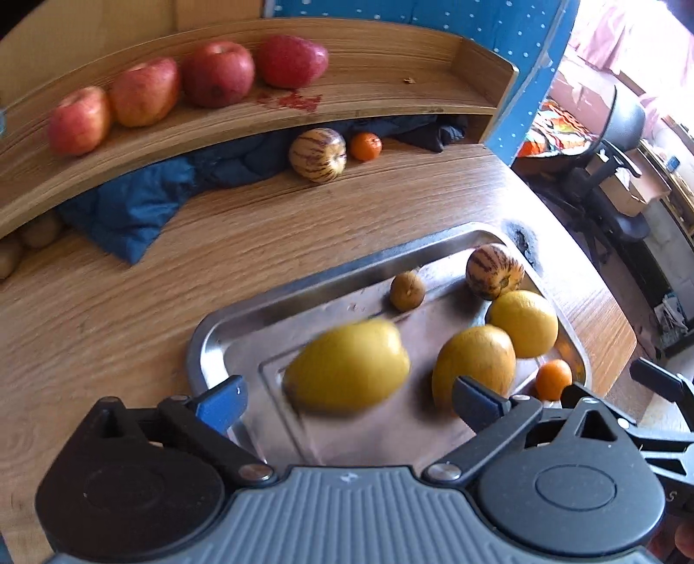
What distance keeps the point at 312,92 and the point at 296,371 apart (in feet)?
0.861

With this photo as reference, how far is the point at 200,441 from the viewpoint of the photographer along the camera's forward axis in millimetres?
69

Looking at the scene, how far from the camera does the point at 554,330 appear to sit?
21.5 cm

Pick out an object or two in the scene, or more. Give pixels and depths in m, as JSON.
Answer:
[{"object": "steel tray", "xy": [226, 321], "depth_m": 0.200}, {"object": "blue jacket", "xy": [130, 208], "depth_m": 0.208}, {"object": "striped melon", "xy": [495, 271], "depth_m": 0.228}, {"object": "small orange", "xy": [553, 378], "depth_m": 0.211}, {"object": "blurred yellow fruit", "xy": [347, 365], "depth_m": 0.170}, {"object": "wooden shelf", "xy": [369, 78], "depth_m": 0.308}]

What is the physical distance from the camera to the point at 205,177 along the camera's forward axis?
253 millimetres

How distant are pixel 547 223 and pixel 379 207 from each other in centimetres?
22.7

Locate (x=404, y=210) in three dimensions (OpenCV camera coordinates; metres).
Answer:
(0.053, -0.088, 0.301)

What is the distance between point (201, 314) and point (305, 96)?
8.71 inches

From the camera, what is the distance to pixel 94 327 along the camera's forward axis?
0.189 metres

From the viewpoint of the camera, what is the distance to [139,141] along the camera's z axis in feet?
0.659

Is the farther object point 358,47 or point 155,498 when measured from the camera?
point 358,47

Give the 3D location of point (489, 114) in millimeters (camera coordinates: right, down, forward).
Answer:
(189, -252, 352)

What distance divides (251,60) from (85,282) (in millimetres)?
240

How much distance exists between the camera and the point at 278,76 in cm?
24.3

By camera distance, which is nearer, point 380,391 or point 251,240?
point 380,391

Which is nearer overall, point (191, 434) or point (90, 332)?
point (191, 434)

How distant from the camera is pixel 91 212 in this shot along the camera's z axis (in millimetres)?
198

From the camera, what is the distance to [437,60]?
352 millimetres
